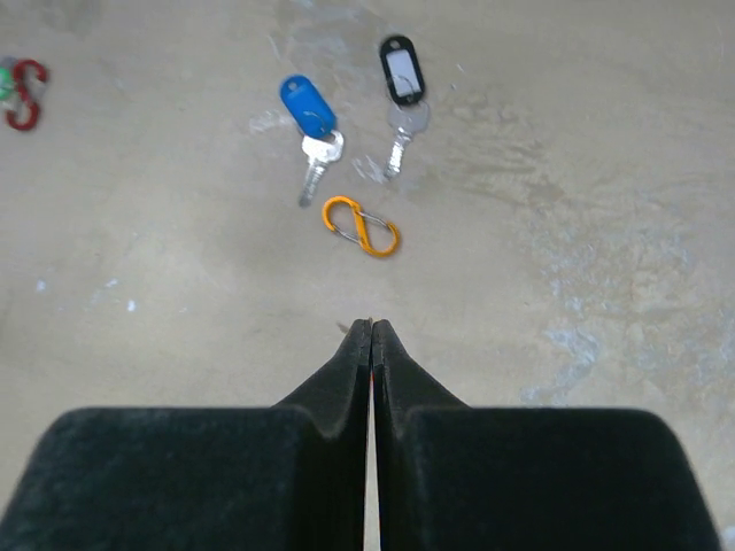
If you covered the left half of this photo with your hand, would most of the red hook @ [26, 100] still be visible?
no
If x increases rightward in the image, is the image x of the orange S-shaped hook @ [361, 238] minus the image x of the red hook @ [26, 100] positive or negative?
positive
